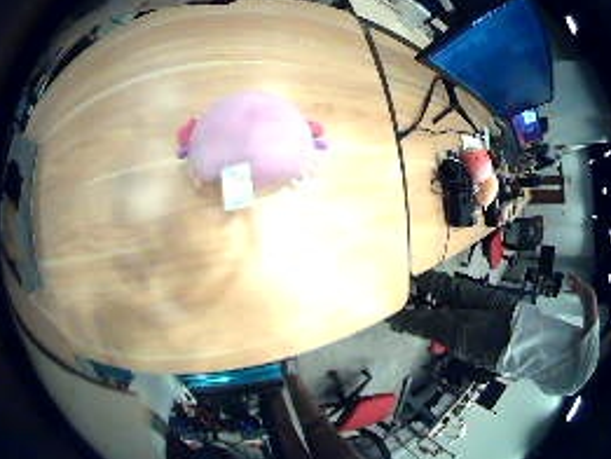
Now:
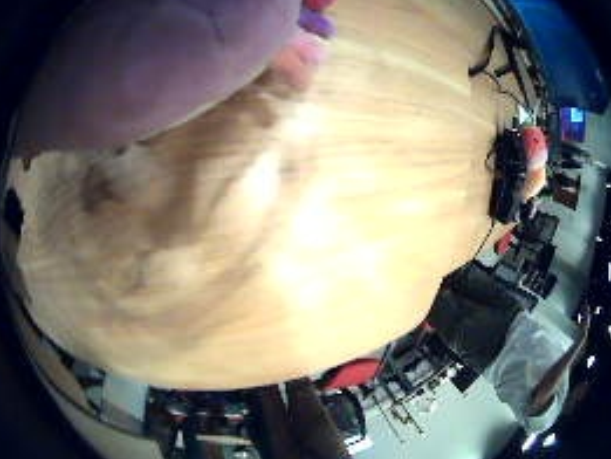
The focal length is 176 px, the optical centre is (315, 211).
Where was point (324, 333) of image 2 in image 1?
[333, 294]
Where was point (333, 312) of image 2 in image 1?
[336, 276]
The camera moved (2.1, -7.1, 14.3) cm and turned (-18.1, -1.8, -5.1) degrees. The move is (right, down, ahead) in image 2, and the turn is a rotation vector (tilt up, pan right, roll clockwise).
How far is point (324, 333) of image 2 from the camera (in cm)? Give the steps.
In image 1: (333, 294)
Lens distortion: too large to triangulate
Depth ≈ 14.9 cm
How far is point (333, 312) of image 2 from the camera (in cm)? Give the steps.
In image 1: (336, 276)
Lens distortion: too large to triangulate
Depth ≈ 14.1 cm
